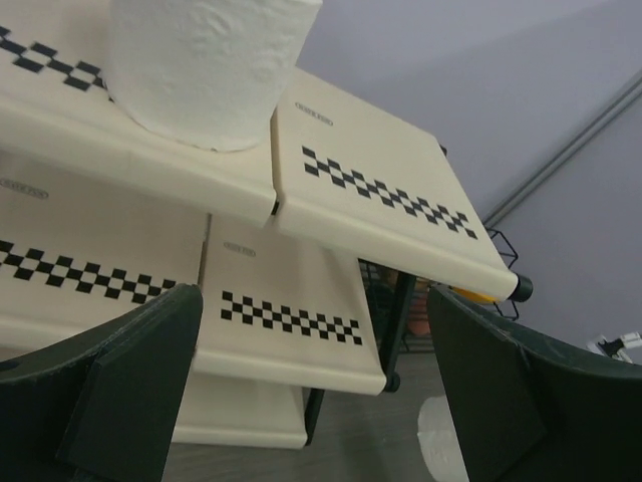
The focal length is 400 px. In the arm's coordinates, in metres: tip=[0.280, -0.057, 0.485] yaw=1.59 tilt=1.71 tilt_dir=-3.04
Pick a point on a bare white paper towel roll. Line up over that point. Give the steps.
Bare white paper towel roll: at (199, 69)
Going straight down, the gripper lands: below the picture
Error right in the picture ≈ -0.076 m
Error up in the picture ≈ 0.120 m
Picture right, in the arm's axes = (cos(yaw), sin(yaw)) = (cos(1.59), sin(1.59)) = (-0.019, 1.000)
Picture up, in the arm's axes = (-sin(yaw), cos(yaw)) = (-1.000, -0.019)
Move = error right × picture right + error up × picture up = -0.076 × (-0.019, 1.000) + 0.120 × (-1.000, -0.019) = (-0.119, -0.078) m
Goal = tip + move = (0.280, -0.057) + (-0.119, -0.078) = (0.161, -0.135) m
Distance to move = √((-0.119)² + (-0.078)²) = 0.142 m
Lined up before moving (within 0.02 m)? 0.142 ≥ 0.02, so no
